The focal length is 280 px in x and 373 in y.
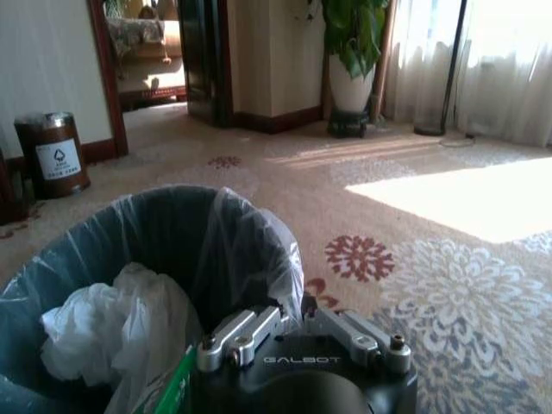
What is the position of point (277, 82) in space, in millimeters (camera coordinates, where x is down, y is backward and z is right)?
(-730, -2097, -9)

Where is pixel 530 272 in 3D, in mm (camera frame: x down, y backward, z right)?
(128, -786, 714)

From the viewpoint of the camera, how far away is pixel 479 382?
540 millimetres

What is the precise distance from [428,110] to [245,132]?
1.440 meters

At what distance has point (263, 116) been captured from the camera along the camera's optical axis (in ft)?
7.142

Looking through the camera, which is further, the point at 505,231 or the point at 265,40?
the point at 265,40

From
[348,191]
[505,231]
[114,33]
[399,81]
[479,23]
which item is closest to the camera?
[505,231]

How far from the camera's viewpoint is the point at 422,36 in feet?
6.929

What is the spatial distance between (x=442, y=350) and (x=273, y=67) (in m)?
1.813

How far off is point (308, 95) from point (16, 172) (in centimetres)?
192.2

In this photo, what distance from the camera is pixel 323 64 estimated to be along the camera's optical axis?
240.4 centimetres

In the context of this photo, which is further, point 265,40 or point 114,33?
point 114,33

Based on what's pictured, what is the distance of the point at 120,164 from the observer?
5.541 ft

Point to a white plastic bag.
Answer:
[113,323]

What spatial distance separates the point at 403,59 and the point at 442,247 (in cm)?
174.3

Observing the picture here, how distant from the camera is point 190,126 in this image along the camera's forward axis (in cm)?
243.3

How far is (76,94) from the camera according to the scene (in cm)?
157.7

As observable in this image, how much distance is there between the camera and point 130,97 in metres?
3.089
